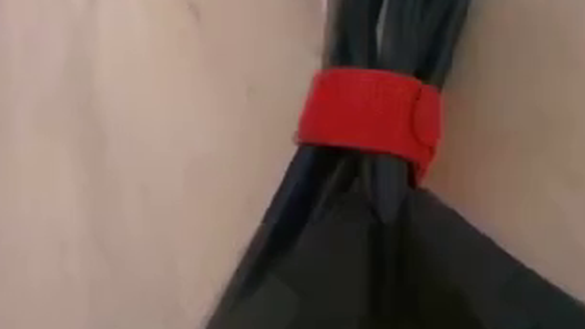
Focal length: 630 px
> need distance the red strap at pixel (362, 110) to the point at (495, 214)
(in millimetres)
37
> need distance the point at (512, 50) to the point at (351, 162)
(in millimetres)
46
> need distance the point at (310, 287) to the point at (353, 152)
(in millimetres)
37
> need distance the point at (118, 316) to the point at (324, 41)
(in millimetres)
79
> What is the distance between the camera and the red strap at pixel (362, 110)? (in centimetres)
10.1
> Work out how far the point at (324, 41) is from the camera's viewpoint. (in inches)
5.5
